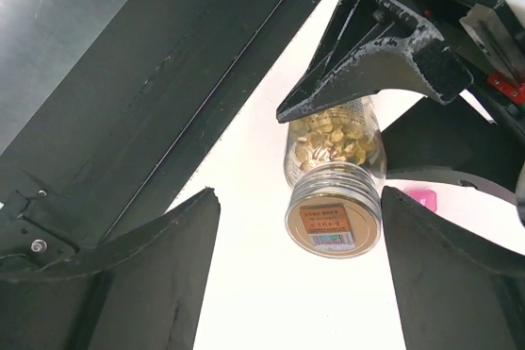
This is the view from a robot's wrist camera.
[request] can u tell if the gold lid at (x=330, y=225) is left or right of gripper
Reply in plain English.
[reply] To bring the tool in line with the gold lid at (x=330, y=225), nudge it right.
